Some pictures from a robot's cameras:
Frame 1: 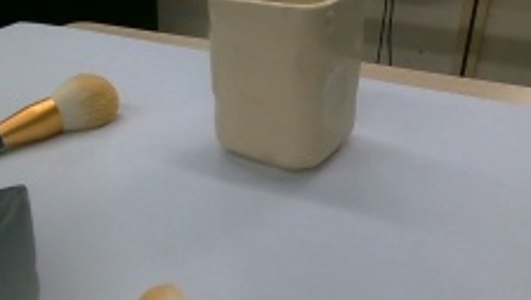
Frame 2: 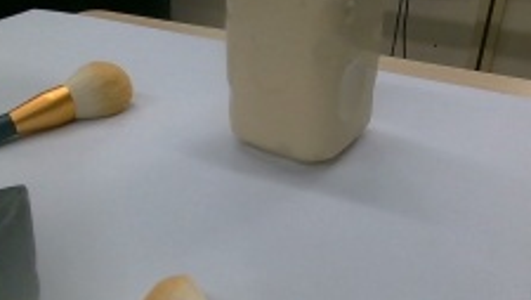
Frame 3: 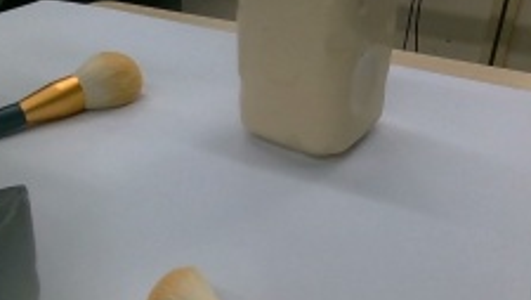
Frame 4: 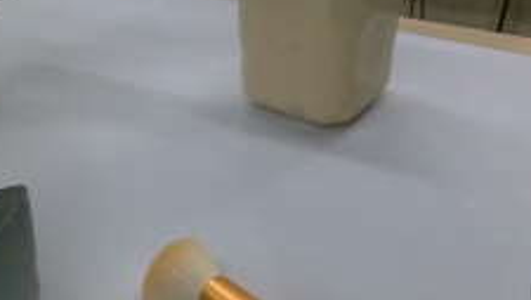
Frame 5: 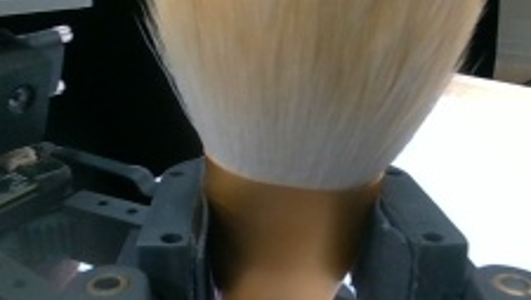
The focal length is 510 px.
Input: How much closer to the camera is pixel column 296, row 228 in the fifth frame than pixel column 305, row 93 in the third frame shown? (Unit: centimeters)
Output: 22.4 cm
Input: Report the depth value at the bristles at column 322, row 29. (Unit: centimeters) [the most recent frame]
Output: 6.4 cm
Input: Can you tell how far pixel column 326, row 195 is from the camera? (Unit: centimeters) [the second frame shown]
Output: 30.6 cm
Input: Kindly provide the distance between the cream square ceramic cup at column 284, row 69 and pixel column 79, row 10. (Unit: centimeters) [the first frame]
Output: 139.0 cm
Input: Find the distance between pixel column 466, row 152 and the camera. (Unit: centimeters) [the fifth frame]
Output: 42.5 cm
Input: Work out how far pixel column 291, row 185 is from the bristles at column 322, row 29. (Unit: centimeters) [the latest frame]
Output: 2.6 cm
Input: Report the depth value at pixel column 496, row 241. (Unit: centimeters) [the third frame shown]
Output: 26.3 cm
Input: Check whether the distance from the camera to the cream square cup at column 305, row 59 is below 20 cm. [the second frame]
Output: No
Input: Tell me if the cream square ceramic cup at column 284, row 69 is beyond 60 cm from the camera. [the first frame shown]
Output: No
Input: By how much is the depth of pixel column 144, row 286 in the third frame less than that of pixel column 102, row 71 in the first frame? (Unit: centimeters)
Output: 27.7 cm
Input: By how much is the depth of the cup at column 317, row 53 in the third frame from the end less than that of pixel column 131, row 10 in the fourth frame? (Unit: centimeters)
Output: 23.3 cm
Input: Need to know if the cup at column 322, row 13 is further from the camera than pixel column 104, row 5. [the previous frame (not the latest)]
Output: No
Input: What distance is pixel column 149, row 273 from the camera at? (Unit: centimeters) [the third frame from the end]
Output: 24.1 cm
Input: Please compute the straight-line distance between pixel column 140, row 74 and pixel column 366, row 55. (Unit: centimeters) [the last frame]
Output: 128.7 cm
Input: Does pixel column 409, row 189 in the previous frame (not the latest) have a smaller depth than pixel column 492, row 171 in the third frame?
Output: Yes
